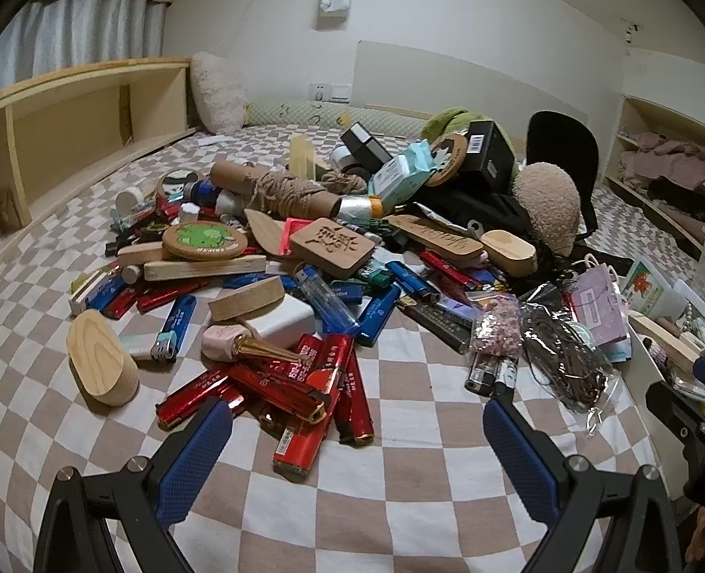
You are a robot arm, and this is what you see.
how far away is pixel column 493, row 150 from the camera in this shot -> 0.378 m
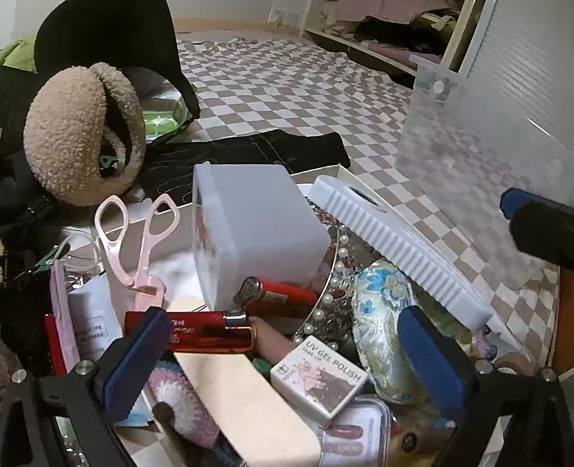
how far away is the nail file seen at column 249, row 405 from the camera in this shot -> 0.110 m
